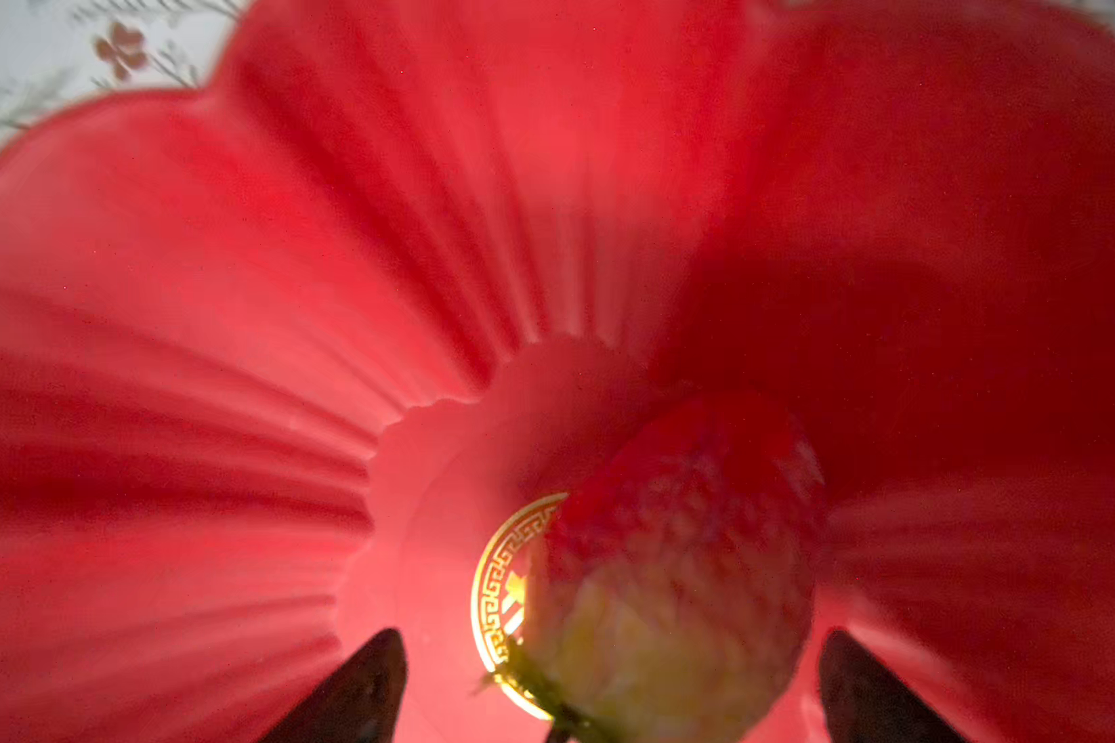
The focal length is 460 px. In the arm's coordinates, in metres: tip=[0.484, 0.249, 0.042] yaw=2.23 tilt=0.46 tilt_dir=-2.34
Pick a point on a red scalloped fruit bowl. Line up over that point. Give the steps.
Red scalloped fruit bowl: pixel (360, 283)
Spot straight below the gripper: (610, 655)
Error right in the image ≈ -0.054 m
Error up in the image ≈ 0.074 m
Image right, in the arm's axes = (cos(yaw), sin(yaw)) = (cos(2.23), sin(2.23)) = (-0.612, 0.790)
Image up, in the arm's axes = (-sin(yaw), cos(yaw)) = (-0.790, -0.612)
Move = error right * image right + error up * image up = -0.054 * (-0.612, 0.790) + 0.074 * (-0.790, -0.612) = (-0.025, -0.088) m
New position = tip + move = (0.484, 0.249) + (-0.025, -0.088) = (0.459, 0.161) m
Distance to move = sqrt((-0.025)^2 + (-0.088)^2) = 0.091 m
Lined up before moving (within 0.02 m)? 0.091 >= 0.02, so no
